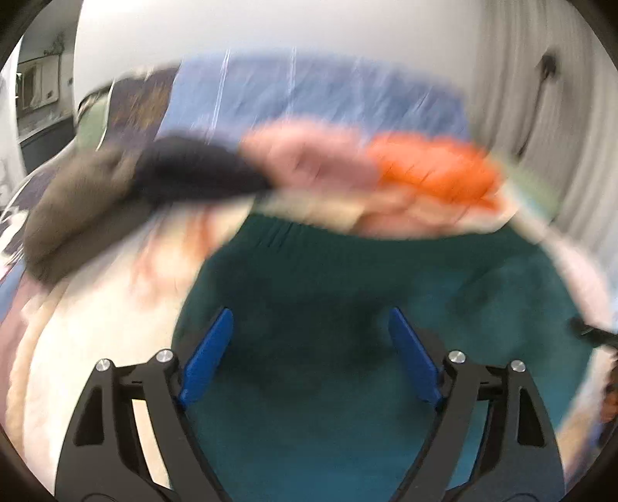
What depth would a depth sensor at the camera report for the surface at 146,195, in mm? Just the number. 283
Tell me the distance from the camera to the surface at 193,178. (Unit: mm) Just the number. 306
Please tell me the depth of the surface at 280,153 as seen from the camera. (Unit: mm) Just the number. 334
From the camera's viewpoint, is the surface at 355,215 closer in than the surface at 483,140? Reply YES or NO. YES
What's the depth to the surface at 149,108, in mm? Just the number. 806
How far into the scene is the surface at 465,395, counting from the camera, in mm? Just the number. 49
